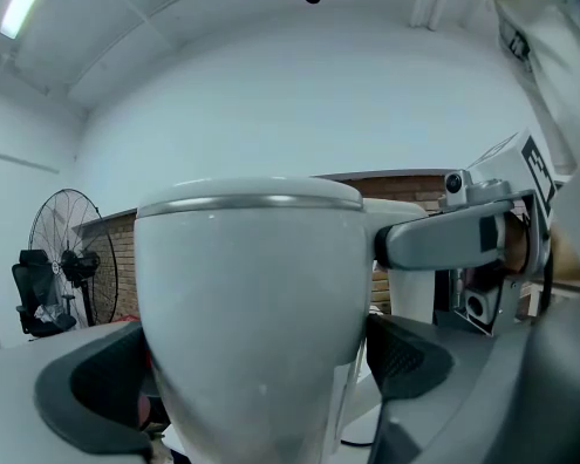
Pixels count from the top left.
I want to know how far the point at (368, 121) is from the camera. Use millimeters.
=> Roughly 819 mm from the viewpoint.
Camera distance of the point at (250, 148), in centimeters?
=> The camera is 87.2 cm from the point at (250, 148).
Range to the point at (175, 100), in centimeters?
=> Close to 96.1 cm.
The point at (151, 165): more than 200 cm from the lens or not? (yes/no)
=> no
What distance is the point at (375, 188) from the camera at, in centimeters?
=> That's 92.7 cm.
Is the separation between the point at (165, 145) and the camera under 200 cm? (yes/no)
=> yes
